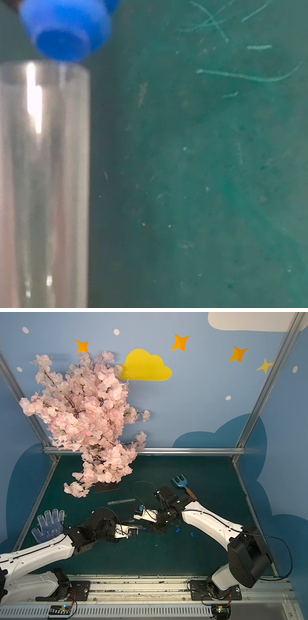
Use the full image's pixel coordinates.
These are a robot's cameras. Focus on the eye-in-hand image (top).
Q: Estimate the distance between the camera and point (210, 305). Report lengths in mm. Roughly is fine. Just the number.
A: 163
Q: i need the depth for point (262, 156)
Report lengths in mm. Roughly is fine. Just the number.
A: 169
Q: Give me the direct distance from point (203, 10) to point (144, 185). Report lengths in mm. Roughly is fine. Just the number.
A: 68
